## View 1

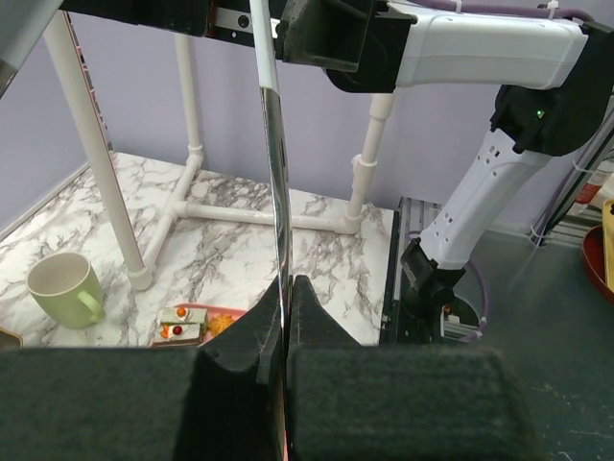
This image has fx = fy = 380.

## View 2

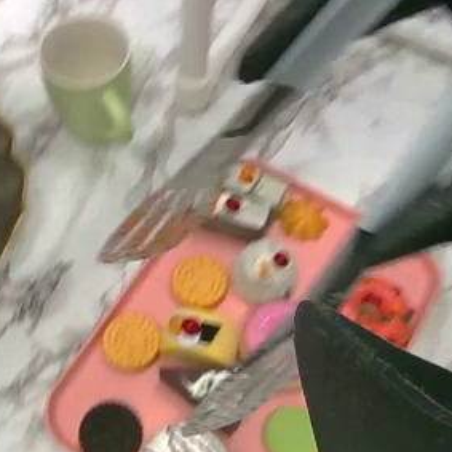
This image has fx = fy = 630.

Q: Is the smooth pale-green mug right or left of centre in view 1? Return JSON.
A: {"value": "left"}
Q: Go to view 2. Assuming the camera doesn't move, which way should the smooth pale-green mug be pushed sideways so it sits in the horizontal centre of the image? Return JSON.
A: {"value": "right"}
